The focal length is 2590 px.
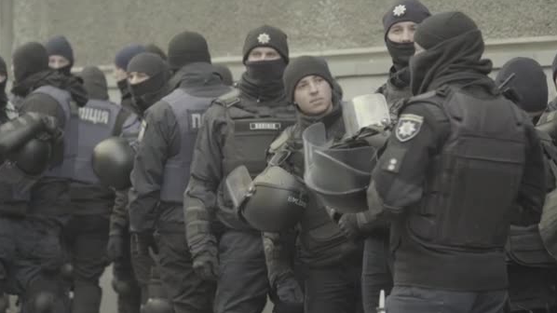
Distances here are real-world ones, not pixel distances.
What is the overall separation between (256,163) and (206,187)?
350mm

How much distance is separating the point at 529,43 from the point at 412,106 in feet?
22.4

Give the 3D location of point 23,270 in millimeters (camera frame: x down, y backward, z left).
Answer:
(790, -17938, 1765)

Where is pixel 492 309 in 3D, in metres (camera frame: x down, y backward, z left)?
(0.65, -10.94, -0.90)

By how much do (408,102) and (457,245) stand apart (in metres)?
0.63

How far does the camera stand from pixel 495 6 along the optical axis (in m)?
18.0

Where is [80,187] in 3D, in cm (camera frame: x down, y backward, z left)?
(23, -1931, 148)

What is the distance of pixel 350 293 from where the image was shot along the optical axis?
1384 cm

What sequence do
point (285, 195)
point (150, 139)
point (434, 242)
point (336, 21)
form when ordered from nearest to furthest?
1. point (434, 242)
2. point (285, 195)
3. point (150, 139)
4. point (336, 21)

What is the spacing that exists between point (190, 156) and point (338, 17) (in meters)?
4.37

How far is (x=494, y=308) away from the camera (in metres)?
10.9

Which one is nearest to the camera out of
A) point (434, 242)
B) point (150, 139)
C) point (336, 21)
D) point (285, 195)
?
point (434, 242)

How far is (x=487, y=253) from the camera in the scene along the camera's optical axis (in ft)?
35.5

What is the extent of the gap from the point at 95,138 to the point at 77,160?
268 millimetres

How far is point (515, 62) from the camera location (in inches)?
575

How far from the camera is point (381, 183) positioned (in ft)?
34.5

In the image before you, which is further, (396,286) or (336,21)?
(336,21)

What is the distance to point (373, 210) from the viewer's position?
10844mm

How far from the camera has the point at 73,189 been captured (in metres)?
19.3

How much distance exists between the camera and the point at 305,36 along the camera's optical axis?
67.3 feet

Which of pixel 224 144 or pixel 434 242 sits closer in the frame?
pixel 434 242

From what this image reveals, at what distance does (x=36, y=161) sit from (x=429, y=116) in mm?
7234

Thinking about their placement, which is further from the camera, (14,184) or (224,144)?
(14,184)
